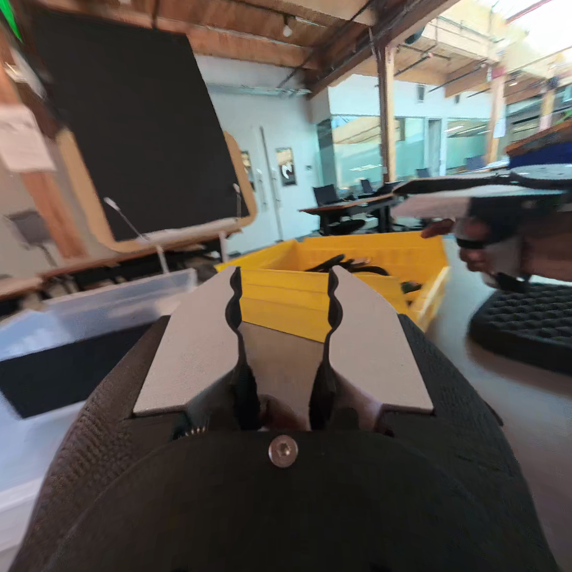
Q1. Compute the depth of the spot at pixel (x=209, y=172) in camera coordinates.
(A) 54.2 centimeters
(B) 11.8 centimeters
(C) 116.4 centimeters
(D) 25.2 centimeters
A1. (A)

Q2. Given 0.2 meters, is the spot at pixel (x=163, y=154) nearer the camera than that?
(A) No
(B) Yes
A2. (A)

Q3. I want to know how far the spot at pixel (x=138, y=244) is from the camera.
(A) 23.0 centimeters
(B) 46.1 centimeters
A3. (B)

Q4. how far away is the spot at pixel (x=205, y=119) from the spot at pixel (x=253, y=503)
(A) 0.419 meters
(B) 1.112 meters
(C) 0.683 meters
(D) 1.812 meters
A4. (C)

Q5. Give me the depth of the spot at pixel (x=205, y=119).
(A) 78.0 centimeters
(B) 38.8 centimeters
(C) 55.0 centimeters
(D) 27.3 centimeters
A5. (C)

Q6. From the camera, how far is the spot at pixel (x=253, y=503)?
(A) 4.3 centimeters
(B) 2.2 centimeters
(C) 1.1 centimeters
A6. (A)

